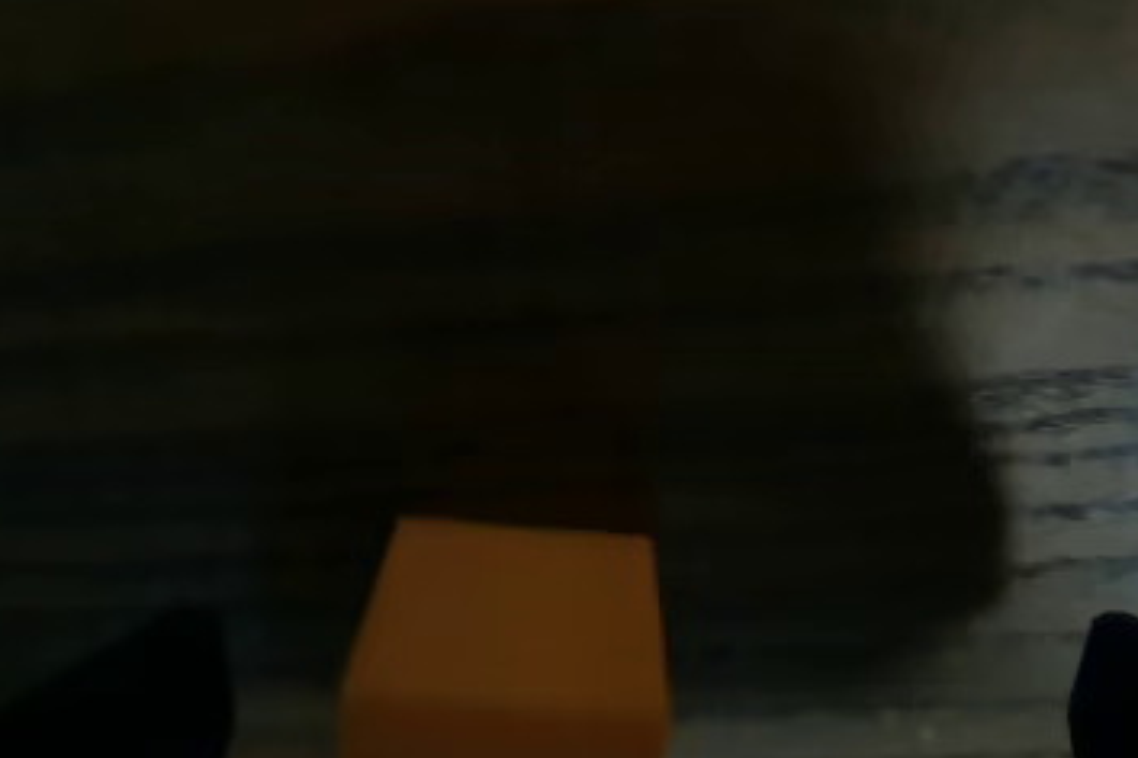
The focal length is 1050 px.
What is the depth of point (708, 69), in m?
0.092
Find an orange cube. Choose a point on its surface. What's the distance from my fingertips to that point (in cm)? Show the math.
Where the fingertips would meet: at (638, 677), depth ≈ 9.6 cm
Orange cube: at (503, 692), depth ≈ 7.7 cm
Ahead = object depth − fingertip depth = 7.7 − 9.6 = -1.9 cm
Right of the fingertips ≈ -1.0 cm
Down from the fingertips ≈ -0.6 cm
Total distance = √(ahead² + right² + down²) = √((-1.9)² + (-1.0)² + (-0.6)²) = 2.2 cm
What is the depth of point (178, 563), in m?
0.103
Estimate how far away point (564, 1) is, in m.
0.090
